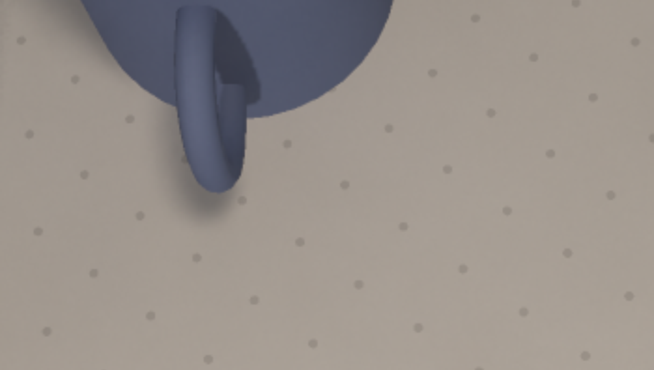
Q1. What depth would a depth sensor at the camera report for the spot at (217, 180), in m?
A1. around 0.497 metres

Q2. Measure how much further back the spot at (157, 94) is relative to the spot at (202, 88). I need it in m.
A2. around 0.087 metres

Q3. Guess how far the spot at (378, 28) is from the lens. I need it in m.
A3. around 0.560 metres

